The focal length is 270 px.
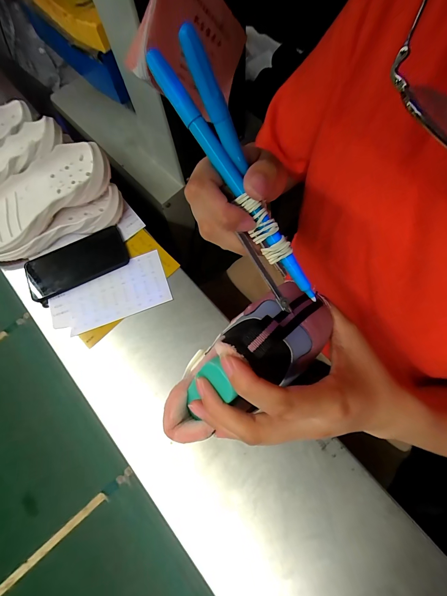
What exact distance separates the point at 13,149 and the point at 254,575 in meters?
0.727

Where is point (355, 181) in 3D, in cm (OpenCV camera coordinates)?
(12.4, -10.9, 25.5)

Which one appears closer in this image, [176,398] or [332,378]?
[332,378]

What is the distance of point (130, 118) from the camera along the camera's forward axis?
56.5 centimetres

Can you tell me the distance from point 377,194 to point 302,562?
0.419 meters

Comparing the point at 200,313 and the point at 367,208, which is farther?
the point at 200,313

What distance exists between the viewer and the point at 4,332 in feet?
1.506

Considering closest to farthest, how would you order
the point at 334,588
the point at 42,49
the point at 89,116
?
the point at 334,588 < the point at 89,116 < the point at 42,49

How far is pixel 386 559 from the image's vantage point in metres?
0.329

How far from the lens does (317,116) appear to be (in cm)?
27.9

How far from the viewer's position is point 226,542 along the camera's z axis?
0.334 m

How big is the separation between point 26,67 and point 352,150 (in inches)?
39.94

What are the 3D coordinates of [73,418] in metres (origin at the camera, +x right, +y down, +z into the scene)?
(-0.228, 0.182, 0.413)

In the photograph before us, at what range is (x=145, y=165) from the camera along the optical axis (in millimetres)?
584

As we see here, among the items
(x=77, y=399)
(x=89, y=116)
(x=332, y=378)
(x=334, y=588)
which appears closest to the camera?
(x=332, y=378)

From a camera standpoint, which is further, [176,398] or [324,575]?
[324,575]

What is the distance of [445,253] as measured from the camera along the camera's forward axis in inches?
8.57

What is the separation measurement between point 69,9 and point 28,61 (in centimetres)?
43.2

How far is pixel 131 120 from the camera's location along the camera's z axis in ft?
1.865

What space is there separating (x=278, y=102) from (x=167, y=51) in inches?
5.73

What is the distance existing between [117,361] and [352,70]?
0.431 m

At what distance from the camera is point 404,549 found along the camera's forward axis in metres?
0.331

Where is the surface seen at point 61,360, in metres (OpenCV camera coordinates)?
(-0.246, 0.095, 0.413)
